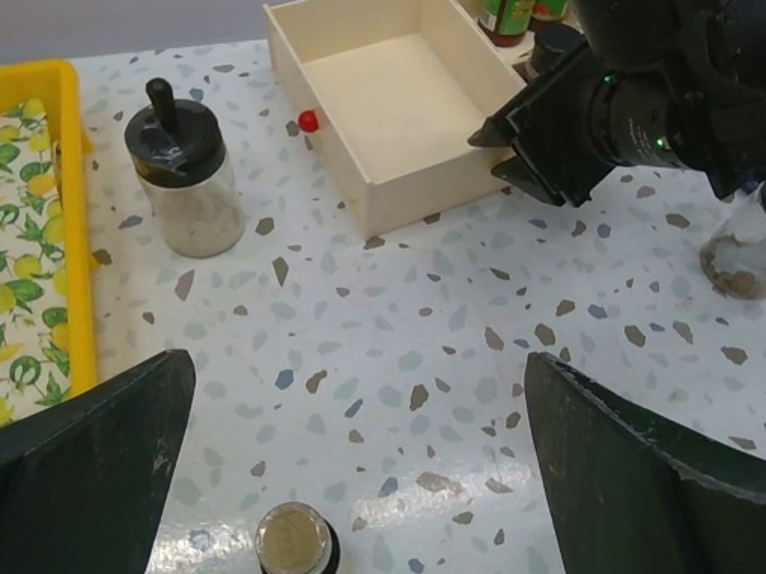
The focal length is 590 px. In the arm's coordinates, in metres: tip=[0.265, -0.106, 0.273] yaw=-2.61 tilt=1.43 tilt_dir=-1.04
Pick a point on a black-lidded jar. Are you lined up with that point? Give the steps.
Black-lidded jar: at (175, 142)
Spot straight below the gripper: (356, 538)
Gap right in the picture ≈ -0.126 m
Gap up in the picture ≈ 0.218 m
Picture right, in the arm's axes = (cos(yaw), sin(yaw)) = (cos(-2.61), sin(-2.61)) = (-0.862, -0.507)
Picture up, in the arm's axes = (-sin(yaw), cos(yaw)) = (0.507, -0.862)
Move = gap right × picture right + gap up × picture up = -0.126 × (-0.862, -0.507) + 0.218 × (0.507, -0.862) = (0.219, -0.124) m
New position = tip + move = (0.265, -0.106) + (0.219, -0.124) = (0.484, -0.230) m
Distance to move = √(0.219² + (-0.124)²) = 0.252 m
Lined up (within 0.02 m)? 0.252 ≥ 0.02, so no
